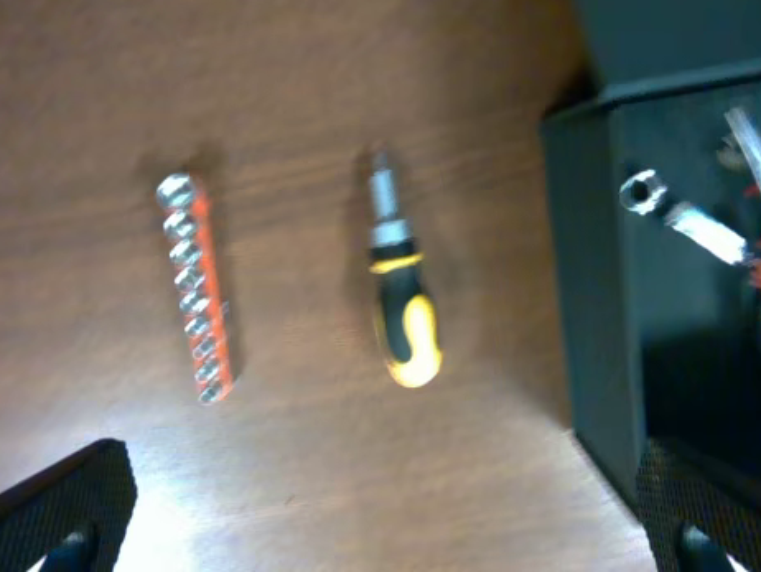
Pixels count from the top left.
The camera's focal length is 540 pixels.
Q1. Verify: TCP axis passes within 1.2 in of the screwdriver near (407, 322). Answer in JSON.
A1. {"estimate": false}

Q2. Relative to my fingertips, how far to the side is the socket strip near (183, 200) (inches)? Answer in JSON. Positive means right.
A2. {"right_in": -4.0}

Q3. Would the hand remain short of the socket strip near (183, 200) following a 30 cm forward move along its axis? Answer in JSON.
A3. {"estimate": false}

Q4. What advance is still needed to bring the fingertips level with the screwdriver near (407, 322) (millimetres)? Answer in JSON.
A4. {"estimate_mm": 157}

